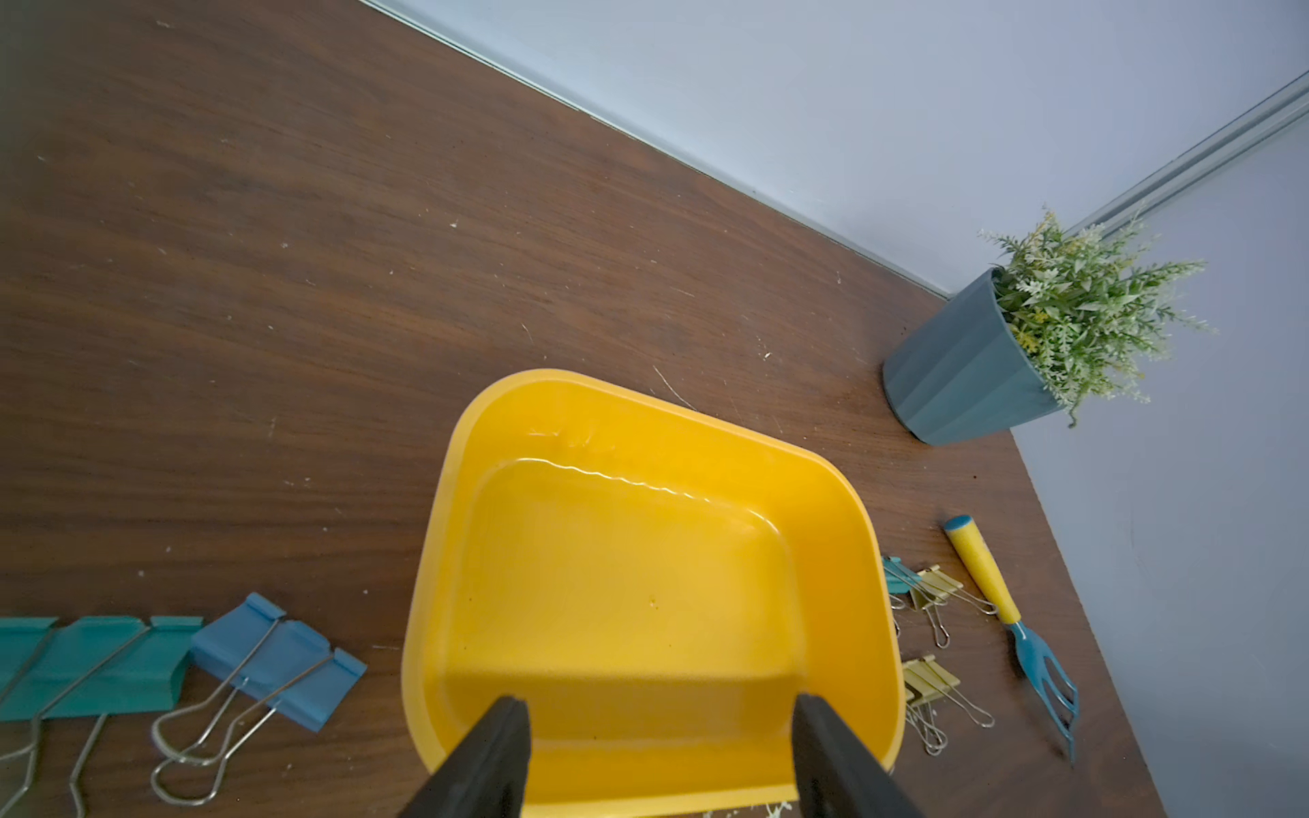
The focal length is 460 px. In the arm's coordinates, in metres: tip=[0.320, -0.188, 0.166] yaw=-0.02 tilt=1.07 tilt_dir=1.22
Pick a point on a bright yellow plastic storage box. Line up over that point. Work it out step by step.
Bright yellow plastic storage box: pixel (637, 567)
Going straight down, the gripper lands at: (487, 713)
Error right in the image ≈ 0.071 m
Error up in the image ≈ 0.069 m
Image right, in the arm's axes = (cos(yaw), sin(yaw)) = (cos(-0.02), sin(-0.02)) = (1.000, -0.020)
Image up, in the arm's axes = (-sin(yaw), cos(yaw)) = (0.020, 1.000)
Move = error right × image right + error up × image up = 0.071 × (1.000, -0.020) + 0.069 × (0.020, 1.000) = (0.072, 0.068) m
Goal = tip + move = (0.320, -0.188) + (0.072, 0.068) = (0.392, -0.120) m
Distance to move = √(0.072² + 0.068²) = 0.099 m
Already lined up (within 0.02 m)? 0.099 ≥ 0.02, so no
